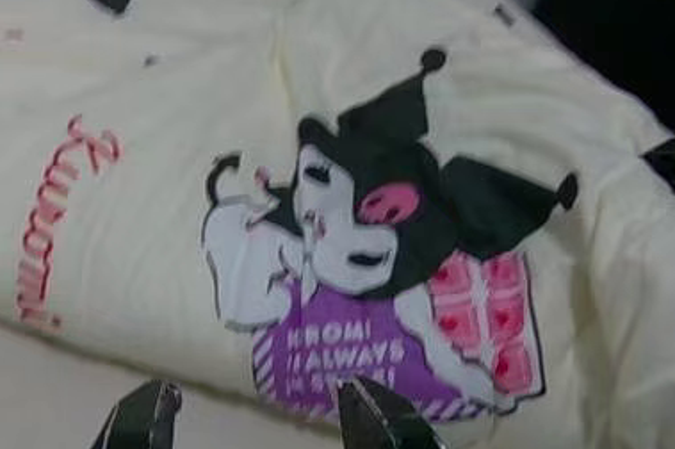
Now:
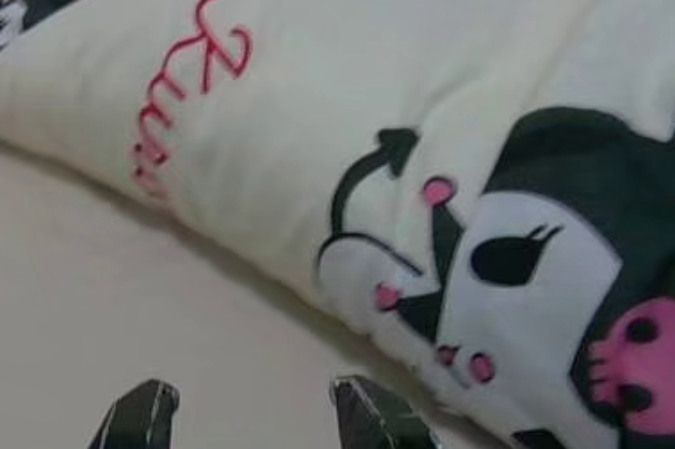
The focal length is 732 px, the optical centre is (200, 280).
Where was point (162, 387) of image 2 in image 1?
on the gripper
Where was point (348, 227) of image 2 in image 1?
hidden
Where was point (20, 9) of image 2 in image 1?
out of view
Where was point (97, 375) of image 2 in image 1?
out of view
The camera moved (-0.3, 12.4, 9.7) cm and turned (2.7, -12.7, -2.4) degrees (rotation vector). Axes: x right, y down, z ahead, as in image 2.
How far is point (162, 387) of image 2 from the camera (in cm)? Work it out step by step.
Same point in image 1: it moves with the camera, so can't triangulate
Depth by eye ≈ 10.2 cm
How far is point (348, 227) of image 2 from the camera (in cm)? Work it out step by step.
Same point in image 1: hidden, so can't triangulate
Depth by eye ≈ 27.4 cm
